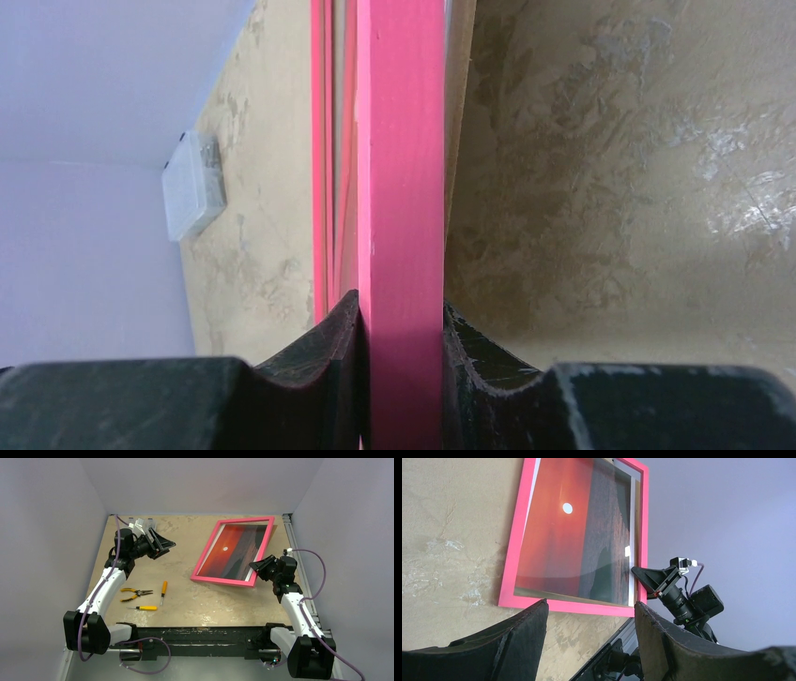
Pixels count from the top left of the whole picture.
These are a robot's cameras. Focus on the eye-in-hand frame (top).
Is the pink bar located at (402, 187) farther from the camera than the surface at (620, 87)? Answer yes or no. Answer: no
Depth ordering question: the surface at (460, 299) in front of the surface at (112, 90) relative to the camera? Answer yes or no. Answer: yes
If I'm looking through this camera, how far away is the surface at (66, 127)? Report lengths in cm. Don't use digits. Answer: seventy centimetres
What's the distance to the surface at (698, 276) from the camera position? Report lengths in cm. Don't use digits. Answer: nineteen centimetres
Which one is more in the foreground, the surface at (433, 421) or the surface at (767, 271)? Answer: the surface at (433, 421)
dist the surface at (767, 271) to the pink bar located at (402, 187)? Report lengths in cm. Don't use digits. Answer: eighteen centimetres
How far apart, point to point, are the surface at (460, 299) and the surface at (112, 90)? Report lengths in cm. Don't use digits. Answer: sixty-seven centimetres
